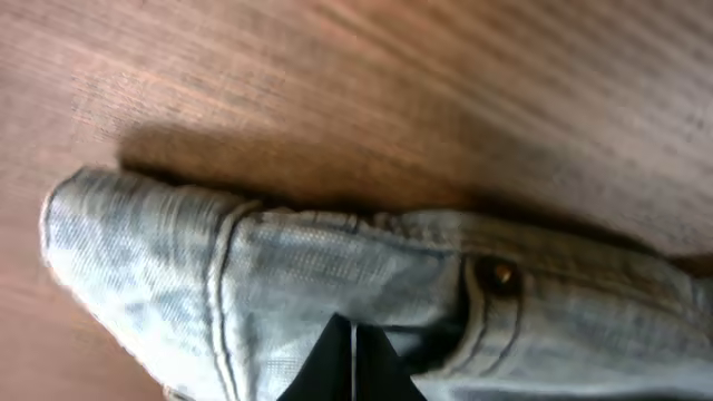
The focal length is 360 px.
distance from the surface at (260, 225) to the small metal rivet at (498, 273) is roughly 57 mm
The surface at (27, 364) sits 165 mm from the camera.
The distance between the lens and the small metal rivet at (498, 273) is 86 mm.
The waistband at (333, 251) and the surface at (27, 364) sit about 179 mm from each other.
From the camera's viewpoint, the closer of the surface at (19, 302) and the surface at (480, 255) is the surface at (480, 255).
The distance from the camera to the waistband at (333, 251) is 83 mm.
